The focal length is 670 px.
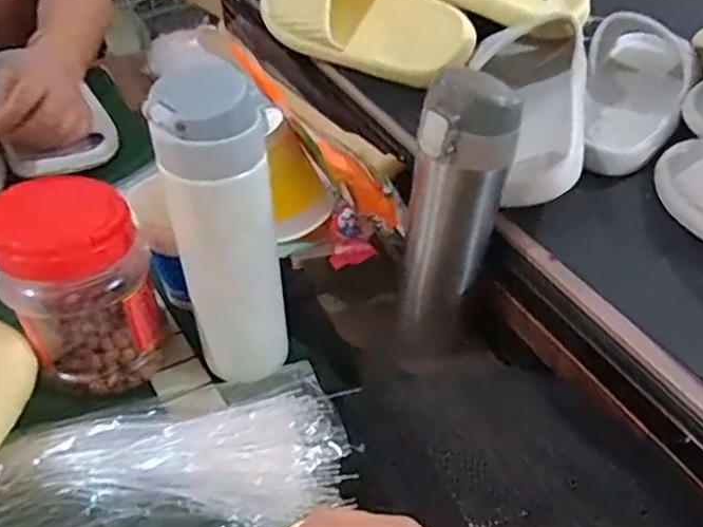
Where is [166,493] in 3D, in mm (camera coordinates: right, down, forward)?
(-118, 149, 442)

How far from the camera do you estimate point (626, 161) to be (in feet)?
1.773

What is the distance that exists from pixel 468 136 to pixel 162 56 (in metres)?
0.633

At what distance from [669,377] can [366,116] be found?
406 millimetres

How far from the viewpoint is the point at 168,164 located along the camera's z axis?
41.3 centimetres

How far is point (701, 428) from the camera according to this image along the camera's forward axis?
0.382 m

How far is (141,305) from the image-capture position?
0.506 m

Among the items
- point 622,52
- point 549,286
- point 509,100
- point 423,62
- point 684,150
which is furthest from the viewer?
point 622,52

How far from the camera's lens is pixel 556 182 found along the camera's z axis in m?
0.509

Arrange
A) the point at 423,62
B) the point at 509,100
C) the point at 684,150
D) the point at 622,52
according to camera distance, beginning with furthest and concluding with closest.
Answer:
the point at 622,52 → the point at 423,62 → the point at 684,150 → the point at 509,100

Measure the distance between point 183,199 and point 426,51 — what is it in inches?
12.24

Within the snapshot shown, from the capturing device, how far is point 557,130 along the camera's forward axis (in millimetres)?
531

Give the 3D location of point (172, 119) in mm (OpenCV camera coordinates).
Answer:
(-95, -77, 392)

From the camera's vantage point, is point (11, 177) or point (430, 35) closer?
point (430, 35)

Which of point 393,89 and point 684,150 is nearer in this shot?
point 684,150

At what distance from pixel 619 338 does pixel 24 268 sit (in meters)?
0.385

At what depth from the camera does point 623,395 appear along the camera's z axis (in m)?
0.447

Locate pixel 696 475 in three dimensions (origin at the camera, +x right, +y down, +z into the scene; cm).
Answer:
(22.0, 13.5, 39.5)

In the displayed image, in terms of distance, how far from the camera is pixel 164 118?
1.297 ft

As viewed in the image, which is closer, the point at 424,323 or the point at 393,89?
the point at 424,323

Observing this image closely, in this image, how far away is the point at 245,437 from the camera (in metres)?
0.425

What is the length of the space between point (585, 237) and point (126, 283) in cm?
33.2

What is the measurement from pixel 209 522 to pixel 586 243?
0.328 metres
